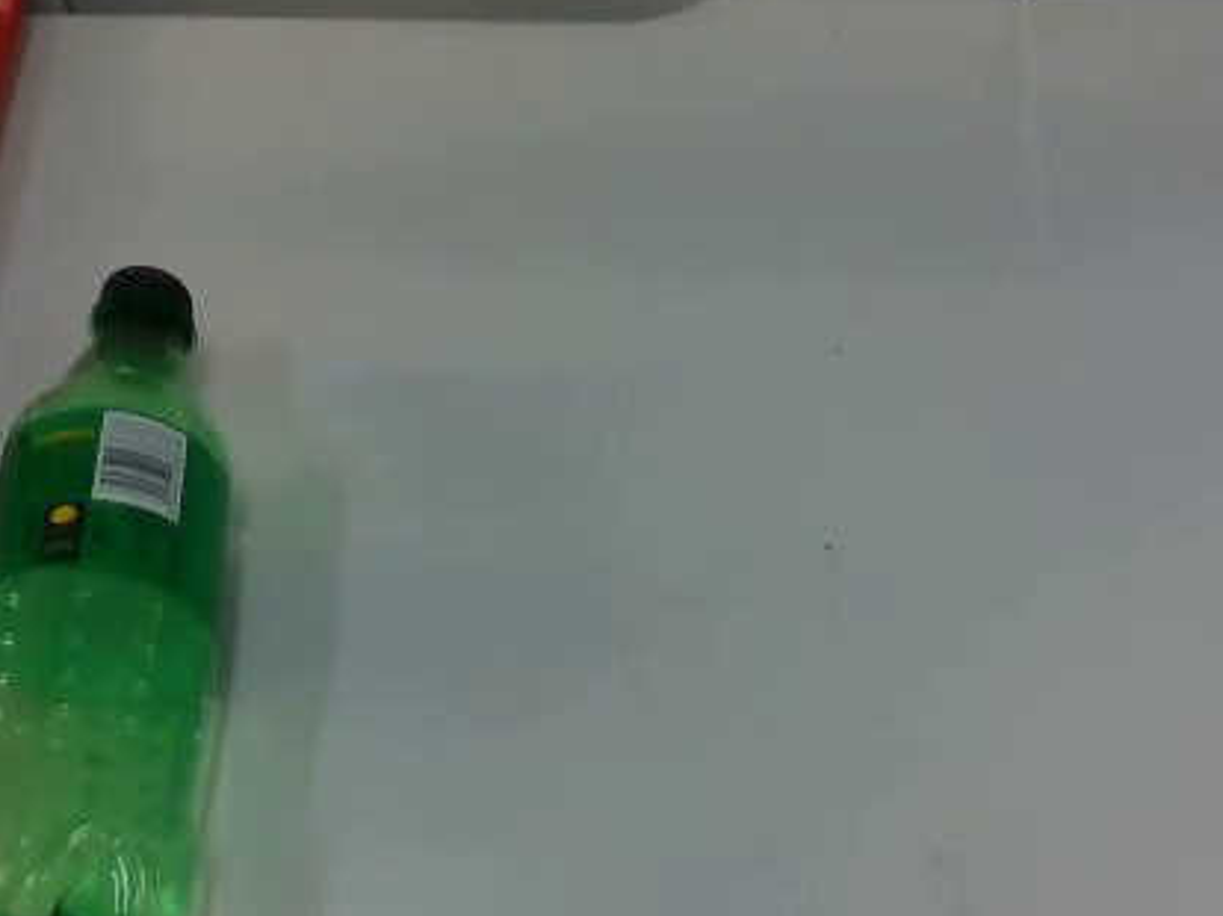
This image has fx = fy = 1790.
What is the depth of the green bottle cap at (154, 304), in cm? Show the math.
Physical size ≈ 2.7 cm
Edges: (102, 295), (192, 312)
Size in the image = √((192 − 102)² + (312 − 295)²) = 92 px
Distance from the camera = focal length × physical size / size in the image = 1790 × 2.7 / 92 = 52.5 cm
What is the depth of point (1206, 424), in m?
0.559
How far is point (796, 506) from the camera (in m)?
0.544
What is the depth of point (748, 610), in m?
0.518
